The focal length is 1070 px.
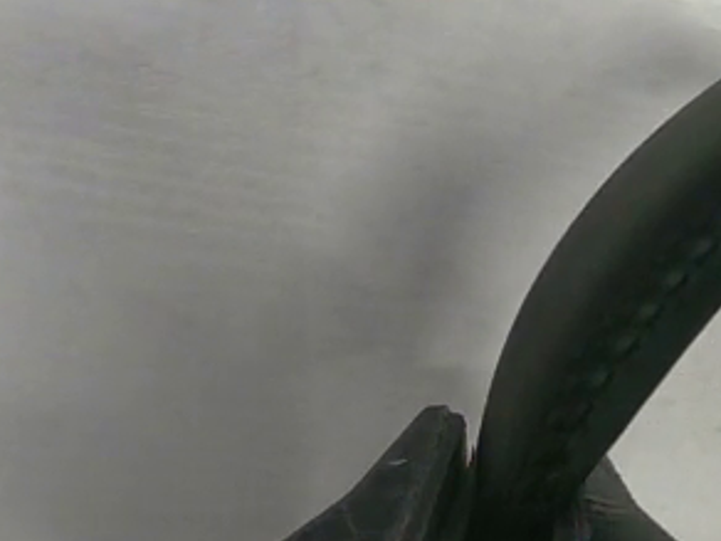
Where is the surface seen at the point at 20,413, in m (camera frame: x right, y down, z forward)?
(-0.044, 0.019, 0.152)

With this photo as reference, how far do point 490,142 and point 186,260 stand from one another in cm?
4.8

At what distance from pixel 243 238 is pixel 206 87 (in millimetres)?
21

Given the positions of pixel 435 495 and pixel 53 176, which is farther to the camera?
pixel 53 176

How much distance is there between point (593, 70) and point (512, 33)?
0.02 m

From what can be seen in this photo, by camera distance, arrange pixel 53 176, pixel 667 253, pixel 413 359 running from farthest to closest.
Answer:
pixel 413 359 → pixel 53 176 → pixel 667 253

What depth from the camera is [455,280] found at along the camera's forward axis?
0.550ft

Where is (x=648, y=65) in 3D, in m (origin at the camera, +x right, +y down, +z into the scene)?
(0.047, -0.033, 0.169)

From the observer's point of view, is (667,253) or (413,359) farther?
(413,359)

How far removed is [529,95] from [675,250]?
73 millimetres

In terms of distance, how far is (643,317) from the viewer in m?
0.10

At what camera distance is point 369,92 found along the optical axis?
0.16 meters

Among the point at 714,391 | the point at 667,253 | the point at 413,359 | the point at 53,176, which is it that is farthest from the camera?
the point at 714,391

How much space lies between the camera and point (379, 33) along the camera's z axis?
15.4 centimetres

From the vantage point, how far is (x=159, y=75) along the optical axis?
14.6 centimetres

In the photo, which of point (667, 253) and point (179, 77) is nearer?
point (667, 253)

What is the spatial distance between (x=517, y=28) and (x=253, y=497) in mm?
81

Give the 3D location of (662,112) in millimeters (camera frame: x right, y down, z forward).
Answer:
(50, -26, 172)

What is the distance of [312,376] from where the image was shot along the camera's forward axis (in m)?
0.16

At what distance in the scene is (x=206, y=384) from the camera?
15.9 centimetres

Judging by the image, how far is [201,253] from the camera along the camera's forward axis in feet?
0.51

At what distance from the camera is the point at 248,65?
15.0 centimetres
